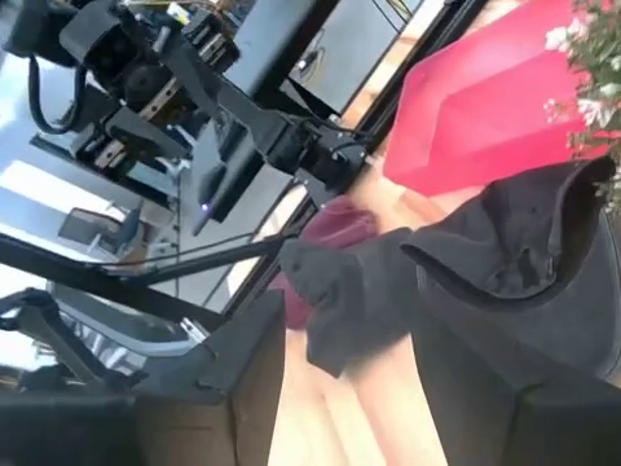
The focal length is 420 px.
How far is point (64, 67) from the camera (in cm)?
40.3
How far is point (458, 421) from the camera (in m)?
0.080
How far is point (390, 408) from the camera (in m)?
0.459
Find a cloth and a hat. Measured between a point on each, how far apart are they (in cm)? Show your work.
Cloth: pixel (343, 225), depth ~ 62.5 cm
Hat: pixel (518, 258), depth ~ 39.6 cm
Offset across the image ~ 15.3 cm
Depth offset = 62.5 - 39.6 = 22.9 cm
Total distance = sqrt(offset across the image**2 + depth offset**2) = sqrt(15.3**2 + 22.9**2) = 27.5 cm
